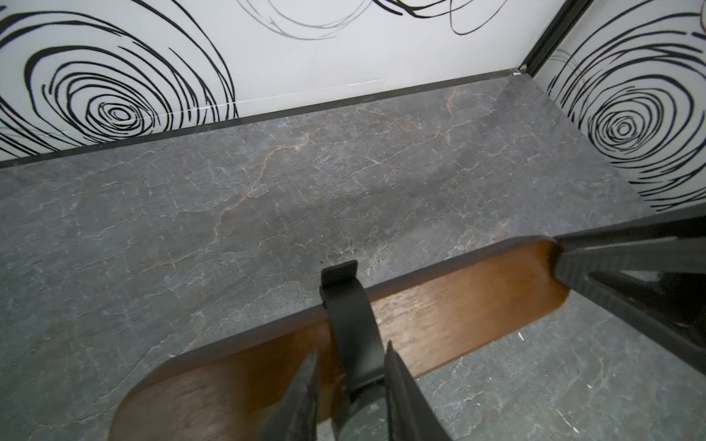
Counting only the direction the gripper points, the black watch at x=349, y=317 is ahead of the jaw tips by 20 millimeters.
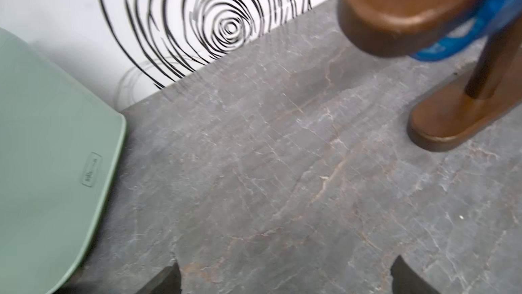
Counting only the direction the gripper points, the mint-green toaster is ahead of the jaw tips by 121 millimeters.
